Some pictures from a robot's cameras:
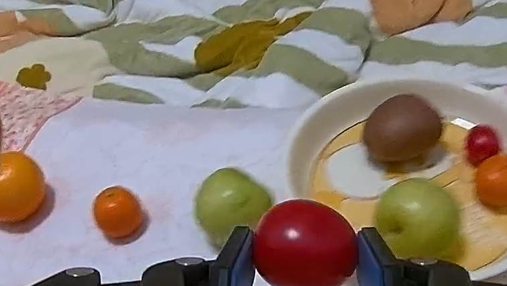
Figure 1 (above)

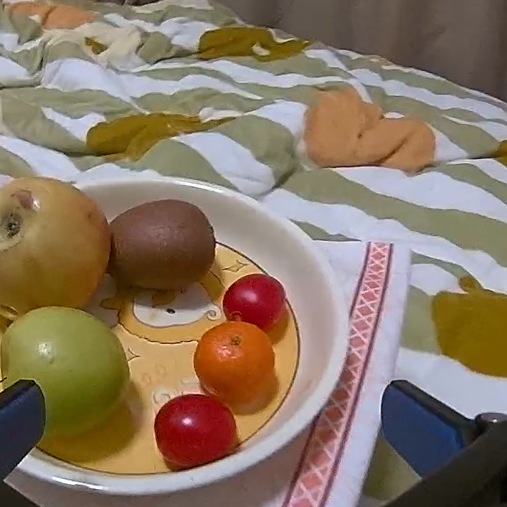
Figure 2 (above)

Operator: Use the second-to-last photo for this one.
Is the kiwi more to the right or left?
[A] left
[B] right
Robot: B
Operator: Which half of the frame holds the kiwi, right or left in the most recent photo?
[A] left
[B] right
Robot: A
